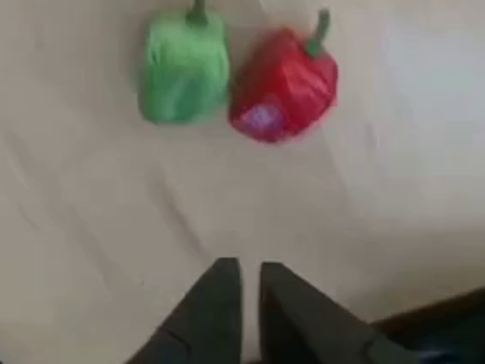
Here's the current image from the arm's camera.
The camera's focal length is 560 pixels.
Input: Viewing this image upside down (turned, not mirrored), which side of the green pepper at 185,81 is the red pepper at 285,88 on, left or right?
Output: Left
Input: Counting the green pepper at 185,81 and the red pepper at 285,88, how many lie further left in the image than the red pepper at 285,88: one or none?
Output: One
